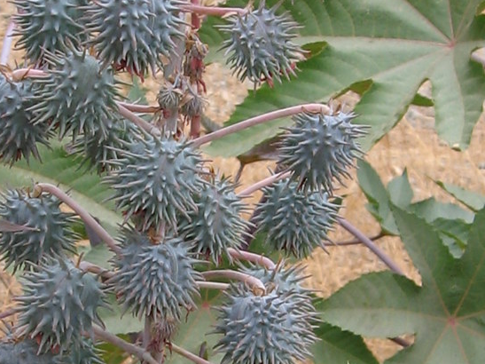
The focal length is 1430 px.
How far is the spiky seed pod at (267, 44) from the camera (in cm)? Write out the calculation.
Edge pixels: (261, 3), (261, 84)
True size ≈ 2.5 cm
Size in the image = 84 - 3 = 81 px
Distance = focal length × true size / size in the image = 1430 × 2.5 / 81 = 44.1 cm
